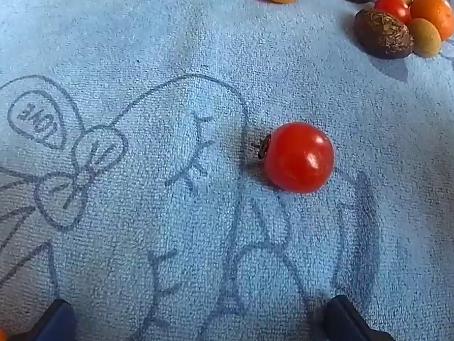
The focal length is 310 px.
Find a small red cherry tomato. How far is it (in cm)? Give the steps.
Pixel: (297, 154)
Endpoints: (279, 127), (316, 189)
Size in the image = √((316 − 279)² + (189 − 127)²) = 72 px
True size ≈ 2.8 cm
Depth = focal length × true size ÷ size in the image = 310 × 2.8 ÷ 72 = 12.1 cm
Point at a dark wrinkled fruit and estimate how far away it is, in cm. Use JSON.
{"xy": [384, 37], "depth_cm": 14.0}
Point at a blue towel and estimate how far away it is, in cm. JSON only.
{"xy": [70, 99], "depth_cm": 14.3}
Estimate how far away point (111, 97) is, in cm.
14.3
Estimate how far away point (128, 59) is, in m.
0.150
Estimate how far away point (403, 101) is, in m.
0.143
